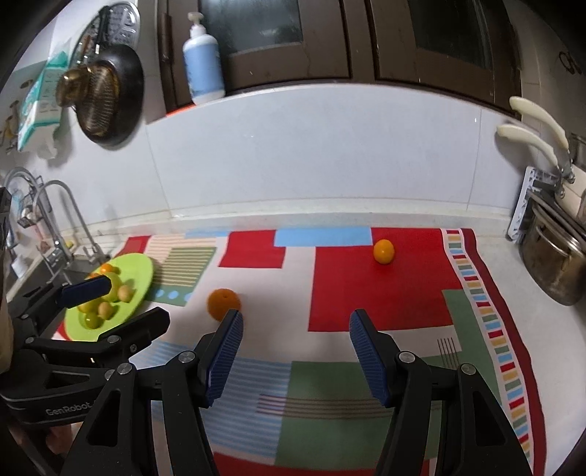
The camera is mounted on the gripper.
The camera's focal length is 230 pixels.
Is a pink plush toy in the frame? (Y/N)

N.

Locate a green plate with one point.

(141, 269)

